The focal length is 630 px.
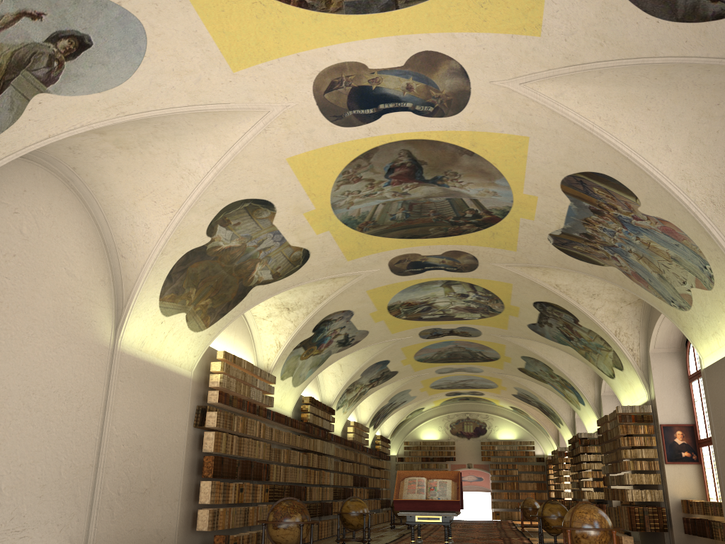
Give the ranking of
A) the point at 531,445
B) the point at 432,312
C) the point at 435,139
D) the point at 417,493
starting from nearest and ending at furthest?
the point at 435,139, the point at 417,493, the point at 432,312, the point at 531,445

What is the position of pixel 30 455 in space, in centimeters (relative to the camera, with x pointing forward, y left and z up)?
(949, 501, -259)

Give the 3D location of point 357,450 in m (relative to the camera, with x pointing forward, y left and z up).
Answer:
(30.67, 0.22, -8.09)

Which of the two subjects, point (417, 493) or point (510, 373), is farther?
point (510, 373)

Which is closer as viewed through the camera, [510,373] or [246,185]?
[246,185]

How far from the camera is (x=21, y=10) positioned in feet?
22.6

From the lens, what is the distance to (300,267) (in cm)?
1547

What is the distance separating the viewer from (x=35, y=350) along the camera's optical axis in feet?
31.8

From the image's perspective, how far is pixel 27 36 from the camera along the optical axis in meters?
7.16

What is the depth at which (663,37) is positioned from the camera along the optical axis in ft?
24.1

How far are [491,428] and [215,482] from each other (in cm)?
3041

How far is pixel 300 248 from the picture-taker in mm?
14617

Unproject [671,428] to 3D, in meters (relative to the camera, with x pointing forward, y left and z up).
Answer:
(16.33, -8.04, -3.73)

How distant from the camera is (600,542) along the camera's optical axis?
11.3 metres

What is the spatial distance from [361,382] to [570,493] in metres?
12.2

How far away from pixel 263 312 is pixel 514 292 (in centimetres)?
740

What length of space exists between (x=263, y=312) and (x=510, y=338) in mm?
10321

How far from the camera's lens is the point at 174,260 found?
12116 millimetres

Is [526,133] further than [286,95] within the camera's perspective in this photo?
Yes

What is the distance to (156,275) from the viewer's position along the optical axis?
12.0 m

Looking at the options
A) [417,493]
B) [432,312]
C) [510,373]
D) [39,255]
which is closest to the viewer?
[39,255]

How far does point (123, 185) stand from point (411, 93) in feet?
17.1

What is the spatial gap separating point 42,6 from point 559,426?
3265 cm
